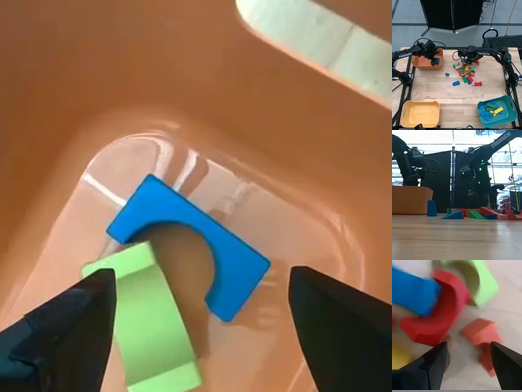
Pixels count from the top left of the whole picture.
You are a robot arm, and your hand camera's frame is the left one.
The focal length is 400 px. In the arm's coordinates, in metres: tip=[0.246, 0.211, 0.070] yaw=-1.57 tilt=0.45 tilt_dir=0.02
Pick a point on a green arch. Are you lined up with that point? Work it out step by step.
Green arch: pixel (146, 322)
Where the gripper would land: (191, 279)
Offset right in the image ≈ -0.019 m
Offset up in the image ≈ -0.015 m
Image right, in the arm's axes = (cos(yaw), sin(yaw)) = (cos(-1.57), sin(-1.57)) = (0.001, -1.000)
Image up, in the arm's axes = (-sin(yaw), cos(yaw)) = (1.000, 0.001)
Move = offset right × image right + offset up × image up = -0.019 × (0.001, -1.000) + (-0.015) × (1.000, 0.001) = (-0.015, 0.019) m
New position = tip + move = (0.246, 0.211) + (-0.015, 0.019) = (0.231, 0.230) m
Distance to move = √((-0.015)² + 0.019²) = 0.024 m
Lined up (within 0.02 m)? 0.024 ≥ 0.02, so no
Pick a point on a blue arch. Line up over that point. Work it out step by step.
Blue arch: pixel (204, 217)
Where the gripper would land: (191, 279)
Offset right in the image ≈ 0.003 m
Offset up in the image ≈ 0.026 m
Image right, in the arm's axes = (cos(yaw), sin(yaw)) = (cos(-1.57), sin(-1.57)) = (0.001, -1.000)
Image up, in the arm's axes = (-sin(yaw), cos(yaw)) = (1.000, 0.001)
Move = offset right × image right + offset up × image up = 0.003 × (0.001, -1.000) + 0.026 × (1.000, 0.001) = (0.026, -0.003) m
New position = tip + move = (0.246, 0.211) + (0.026, -0.003) = (0.272, 0.208) m
Distance to move = √(0.026² + (-0.003)²) = 0.026 m
Lined up already (within 0.02 m)? 0.026 ≥ 0.02, so no
